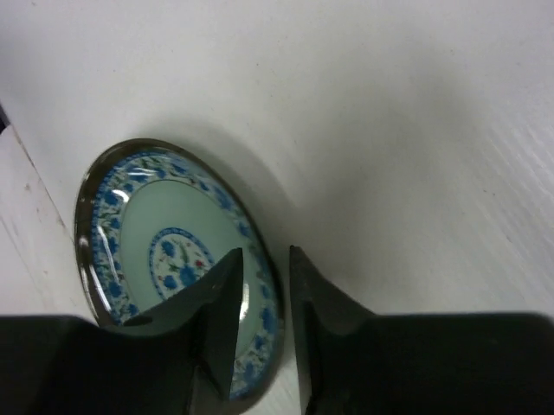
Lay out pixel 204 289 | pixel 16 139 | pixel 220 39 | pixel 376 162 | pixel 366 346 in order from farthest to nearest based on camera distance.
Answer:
pixel 16 139, pixel 220 39, pixel 376 162, pixel 204 289, pixel 366 346

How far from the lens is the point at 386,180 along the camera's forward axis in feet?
0.389

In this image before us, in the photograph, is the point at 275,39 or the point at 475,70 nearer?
the point at 475,70

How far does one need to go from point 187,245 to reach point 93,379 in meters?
0.134

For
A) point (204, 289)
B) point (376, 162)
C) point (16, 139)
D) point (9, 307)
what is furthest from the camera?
point (9, 307)

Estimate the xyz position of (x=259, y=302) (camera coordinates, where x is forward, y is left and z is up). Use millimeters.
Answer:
(149, 8, -40)

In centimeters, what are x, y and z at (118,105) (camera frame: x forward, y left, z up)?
(18.6, 8.8, 5.8)

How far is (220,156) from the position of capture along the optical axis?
155 mm

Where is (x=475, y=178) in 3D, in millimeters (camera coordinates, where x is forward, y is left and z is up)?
(102, -59, 9)

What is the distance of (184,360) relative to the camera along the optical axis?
6.0 centimetres

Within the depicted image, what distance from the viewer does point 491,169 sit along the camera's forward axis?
0.326ft

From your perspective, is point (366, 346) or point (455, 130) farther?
point (455, 130)

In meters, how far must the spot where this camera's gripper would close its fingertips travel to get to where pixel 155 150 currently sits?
0.073

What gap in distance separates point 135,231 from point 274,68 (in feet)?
0.383

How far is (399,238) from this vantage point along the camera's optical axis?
4.68 inches

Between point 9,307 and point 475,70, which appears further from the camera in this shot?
point 9,307

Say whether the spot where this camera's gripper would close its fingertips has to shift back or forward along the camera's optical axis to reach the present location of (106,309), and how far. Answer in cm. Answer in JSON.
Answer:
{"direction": "forward", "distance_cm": 5.9}

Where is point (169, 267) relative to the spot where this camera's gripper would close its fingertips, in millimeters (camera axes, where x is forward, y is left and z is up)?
(32, 53, -11)

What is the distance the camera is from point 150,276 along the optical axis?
0.190 m

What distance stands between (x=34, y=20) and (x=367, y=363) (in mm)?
275

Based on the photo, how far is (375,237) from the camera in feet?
0.410

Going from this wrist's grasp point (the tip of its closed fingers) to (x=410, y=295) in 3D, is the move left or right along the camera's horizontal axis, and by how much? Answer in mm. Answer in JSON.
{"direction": "right", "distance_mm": 52}

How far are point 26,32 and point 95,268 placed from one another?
16.0 centimetres

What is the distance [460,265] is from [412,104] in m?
0.054

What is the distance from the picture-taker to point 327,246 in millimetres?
135

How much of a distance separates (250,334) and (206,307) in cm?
7.9

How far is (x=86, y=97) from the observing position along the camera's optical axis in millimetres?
199
